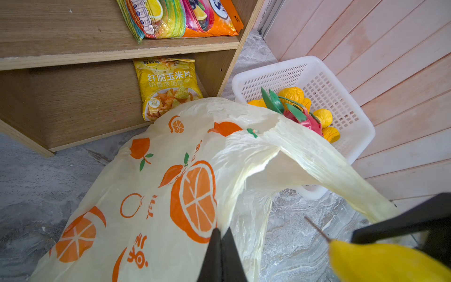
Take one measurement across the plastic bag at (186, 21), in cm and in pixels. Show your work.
Actual span ≈ 15.2 cm
Endpoints: (125, 21), (240, 21)
Span in pixels = 240 − 125 = 115 px
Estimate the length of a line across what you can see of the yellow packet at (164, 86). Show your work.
Actual span ≈ 11.5 cm
Endpoints: (140, 90), (196, 81)
Span in pixels = √((196 − 140)² + (90 − 81)²) = 57 px
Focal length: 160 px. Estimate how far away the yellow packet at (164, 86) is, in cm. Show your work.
Distance = focal length × actual span / span in pixels = 160 × 11.5 / 57 = 32.3 cm
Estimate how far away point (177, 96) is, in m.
0.328
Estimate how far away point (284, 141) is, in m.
0.164
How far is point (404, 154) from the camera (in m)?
0.445
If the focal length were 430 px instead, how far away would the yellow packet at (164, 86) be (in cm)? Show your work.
Distance = focal length × actual span / span in pixels = 430 × 11.5 / 57 = 86.8 cm
